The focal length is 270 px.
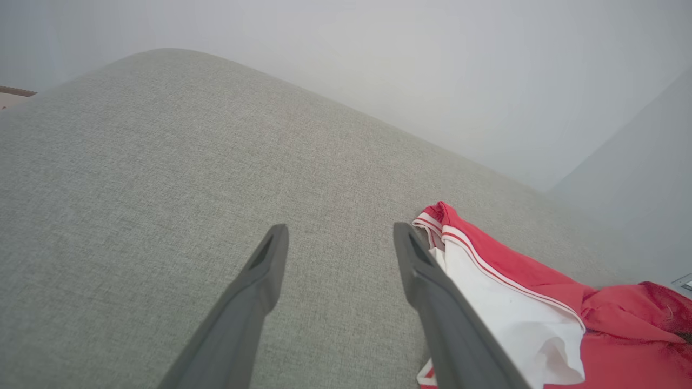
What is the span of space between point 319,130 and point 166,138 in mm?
161

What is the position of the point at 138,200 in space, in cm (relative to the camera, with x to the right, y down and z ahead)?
(-15.6, 1.0, 19.8)

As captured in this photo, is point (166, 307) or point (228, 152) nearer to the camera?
point (166, 307)

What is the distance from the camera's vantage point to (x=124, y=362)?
0.139 metres

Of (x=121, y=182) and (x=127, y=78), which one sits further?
(x=127, y=78)

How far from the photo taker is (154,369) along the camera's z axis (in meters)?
0.142

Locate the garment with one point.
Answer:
(513, 281)

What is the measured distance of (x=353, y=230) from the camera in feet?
0.787

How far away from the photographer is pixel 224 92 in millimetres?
330

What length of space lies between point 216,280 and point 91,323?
0.069 m

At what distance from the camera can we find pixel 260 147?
276mm

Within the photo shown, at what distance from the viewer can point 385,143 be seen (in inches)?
13.79

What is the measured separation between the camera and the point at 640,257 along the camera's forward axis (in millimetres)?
382

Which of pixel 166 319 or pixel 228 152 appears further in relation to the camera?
pixel 228 152

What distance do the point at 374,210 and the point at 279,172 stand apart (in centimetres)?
10.1

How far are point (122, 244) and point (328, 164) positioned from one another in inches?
7.28

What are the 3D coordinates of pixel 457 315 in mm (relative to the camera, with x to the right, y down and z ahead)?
(27, 31, 62)

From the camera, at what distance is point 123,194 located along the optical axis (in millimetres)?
197
